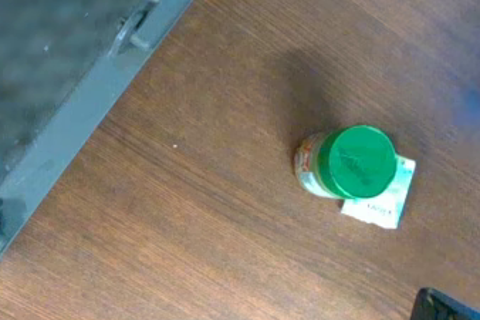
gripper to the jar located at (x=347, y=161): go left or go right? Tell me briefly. The jar located at (x=347, y=161)? right.
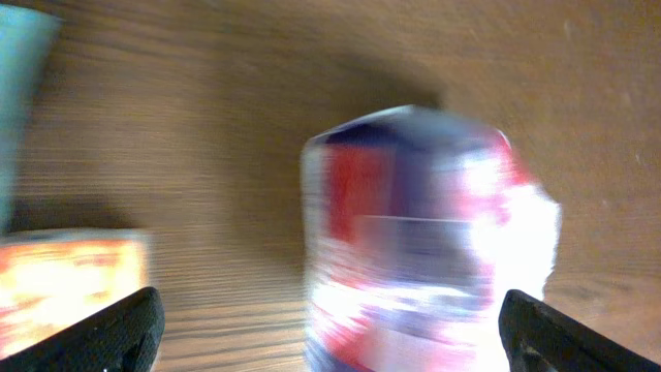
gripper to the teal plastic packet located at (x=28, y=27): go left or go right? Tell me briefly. The teal plastic packet located at (x=28, y=27)? left.
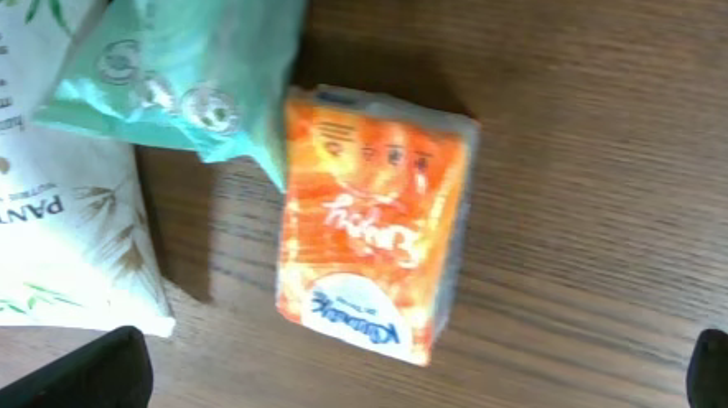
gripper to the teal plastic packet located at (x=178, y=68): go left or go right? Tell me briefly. The teal plastic packet located at (x=178, y=68)? left.
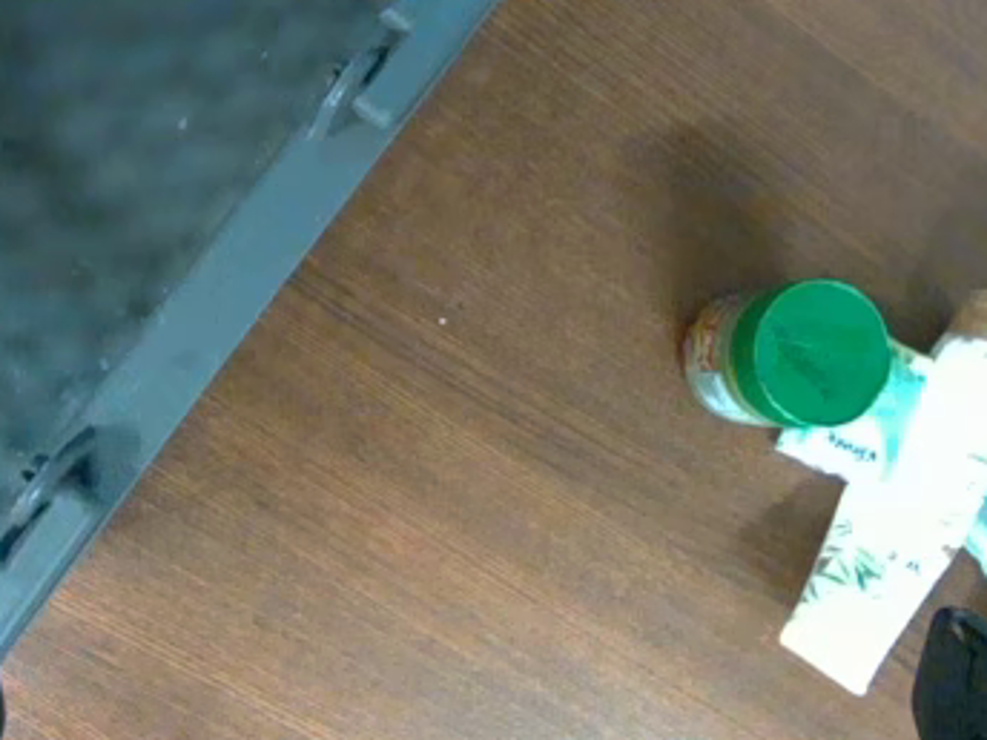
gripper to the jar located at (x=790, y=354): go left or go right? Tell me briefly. The jar located at (x=790, y=354)? right.
